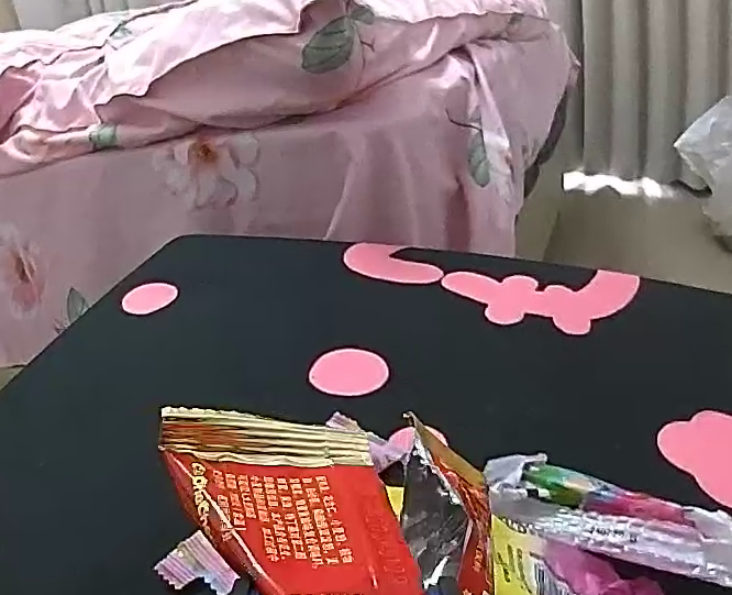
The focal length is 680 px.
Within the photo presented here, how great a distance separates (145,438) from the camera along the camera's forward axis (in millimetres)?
310

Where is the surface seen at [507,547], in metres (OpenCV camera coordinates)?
(0.044, 0.075, 0.196)

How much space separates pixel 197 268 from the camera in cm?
48.4

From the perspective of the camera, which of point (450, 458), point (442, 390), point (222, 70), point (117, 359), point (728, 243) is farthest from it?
point (728, 243)

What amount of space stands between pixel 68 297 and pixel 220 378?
0.457 metres

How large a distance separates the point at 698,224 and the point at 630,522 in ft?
6.146

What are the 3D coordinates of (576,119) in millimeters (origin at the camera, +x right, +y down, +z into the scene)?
(694, -614, 2153)

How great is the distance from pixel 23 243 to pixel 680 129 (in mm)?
2036

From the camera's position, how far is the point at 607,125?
2149 mm

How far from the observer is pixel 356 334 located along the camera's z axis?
15.46 inches

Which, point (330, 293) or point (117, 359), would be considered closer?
point (117, 359)

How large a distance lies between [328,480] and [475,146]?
1.814ft

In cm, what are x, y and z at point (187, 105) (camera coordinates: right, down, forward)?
(-15.4, -17.5, 57.4)

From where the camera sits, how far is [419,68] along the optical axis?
64.3 cm

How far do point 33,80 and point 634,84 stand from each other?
1894 mm

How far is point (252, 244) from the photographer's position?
521 millimetres

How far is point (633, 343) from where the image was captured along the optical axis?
1.263 feet

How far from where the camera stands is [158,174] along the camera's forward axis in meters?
0.615

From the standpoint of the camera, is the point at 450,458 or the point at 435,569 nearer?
the point at 435,569

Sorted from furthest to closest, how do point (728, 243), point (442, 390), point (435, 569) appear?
point (728, 243) → point (442, 390) → point (435, 569)

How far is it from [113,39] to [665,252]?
55.42 inches

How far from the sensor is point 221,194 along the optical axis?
23.72 inches

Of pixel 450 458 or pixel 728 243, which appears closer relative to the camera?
pixel 450 458
